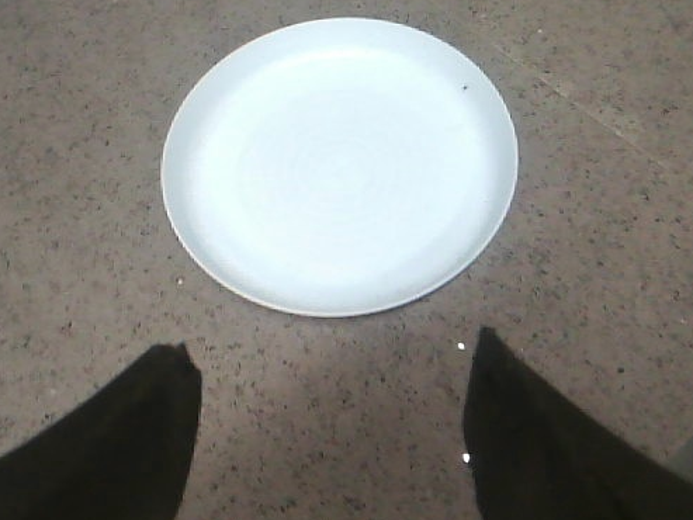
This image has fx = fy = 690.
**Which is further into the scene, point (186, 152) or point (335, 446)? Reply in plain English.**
Point (186, 152) is farther.

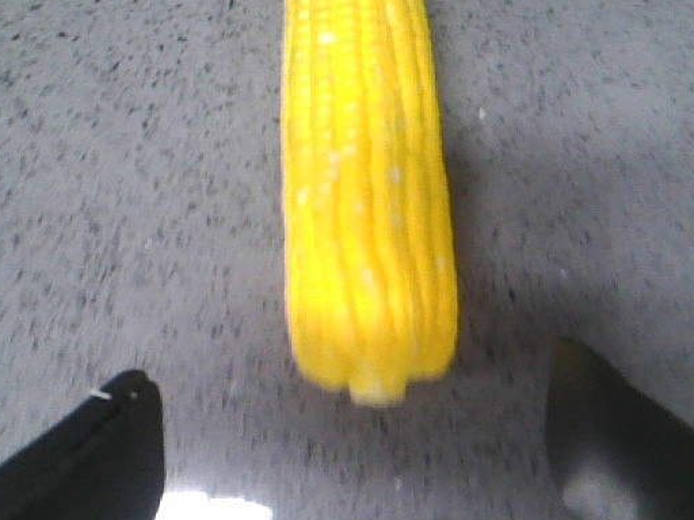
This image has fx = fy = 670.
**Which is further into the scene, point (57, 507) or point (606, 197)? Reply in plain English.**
Point (606, 197) is farther.

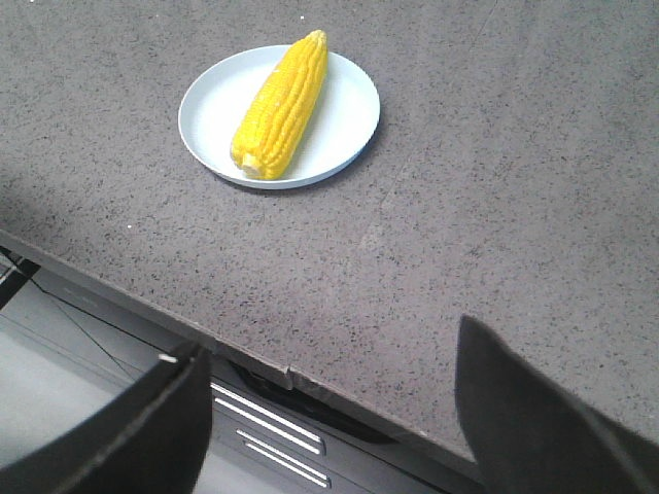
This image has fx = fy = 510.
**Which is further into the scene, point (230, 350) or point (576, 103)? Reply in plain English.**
Point (576, 103) is farther.

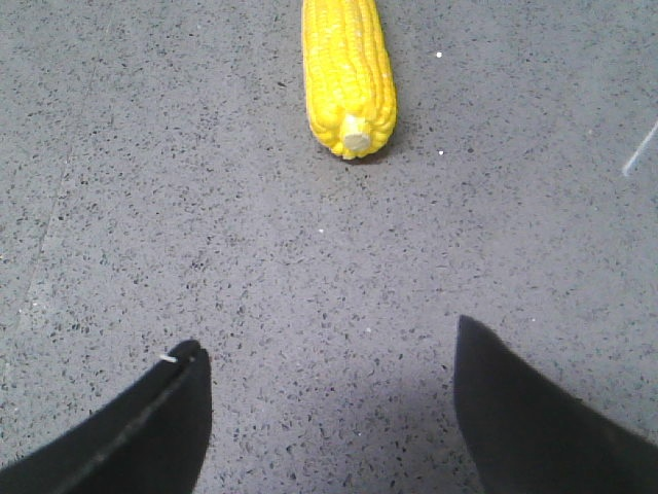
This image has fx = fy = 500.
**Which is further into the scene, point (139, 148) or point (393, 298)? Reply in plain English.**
Point (139, 148) is farther.

